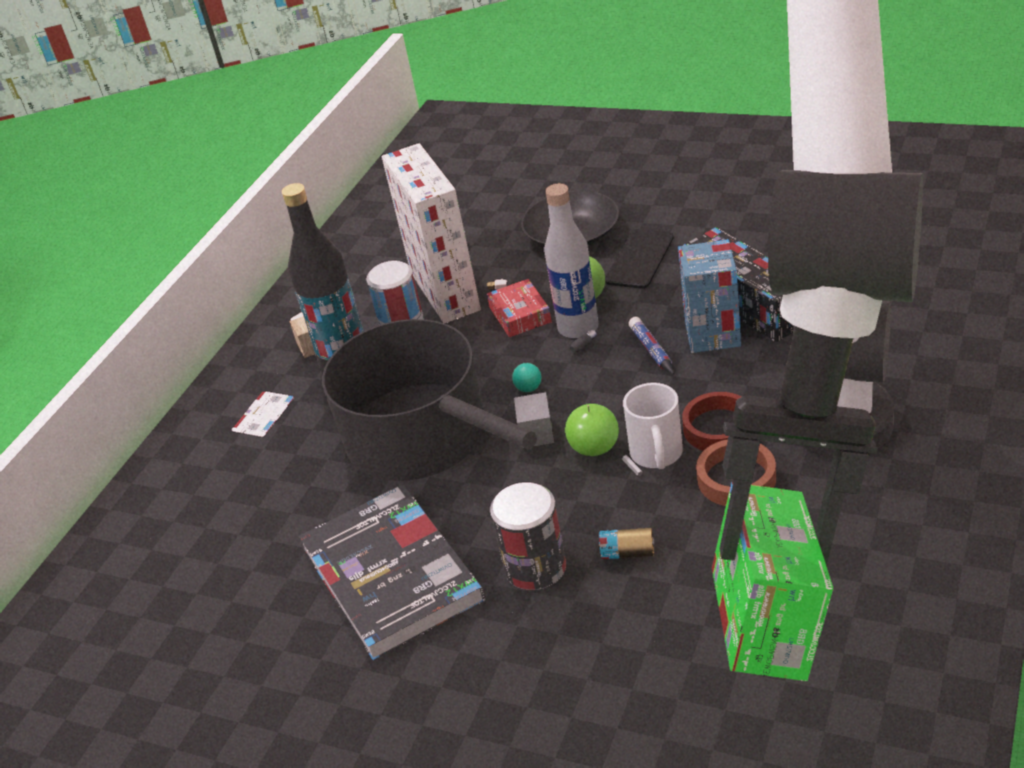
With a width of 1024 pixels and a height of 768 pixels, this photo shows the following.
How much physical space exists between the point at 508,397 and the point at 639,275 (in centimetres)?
31.0

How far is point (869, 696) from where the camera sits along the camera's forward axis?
136.0cm

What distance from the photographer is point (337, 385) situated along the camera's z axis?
5.833ft

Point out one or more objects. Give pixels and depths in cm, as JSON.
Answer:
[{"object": "battery", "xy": [626, 543], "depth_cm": 153.7}, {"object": "bottle", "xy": [319, 280], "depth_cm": 179.4}]

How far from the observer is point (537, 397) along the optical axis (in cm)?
173.9

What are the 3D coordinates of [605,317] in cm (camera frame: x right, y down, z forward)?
(13.6, -9.7, 192.5)

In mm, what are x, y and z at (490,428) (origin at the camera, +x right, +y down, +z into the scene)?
(-26, 53, 1581)

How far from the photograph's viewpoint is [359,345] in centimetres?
179.7

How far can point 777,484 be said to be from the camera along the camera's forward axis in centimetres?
161.2

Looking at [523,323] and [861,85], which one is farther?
[523,323]

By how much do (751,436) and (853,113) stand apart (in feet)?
0.877

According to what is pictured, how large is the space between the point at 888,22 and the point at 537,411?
2732 millimetres

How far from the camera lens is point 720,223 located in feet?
6.773

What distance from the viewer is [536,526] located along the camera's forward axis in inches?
58.06

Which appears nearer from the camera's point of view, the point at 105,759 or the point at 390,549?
the point at 105,759

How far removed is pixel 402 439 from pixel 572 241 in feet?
1.213

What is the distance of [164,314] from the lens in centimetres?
192.7

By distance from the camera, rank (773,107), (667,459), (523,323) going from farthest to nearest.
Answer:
(773,107)
(523,323)
(667,459)
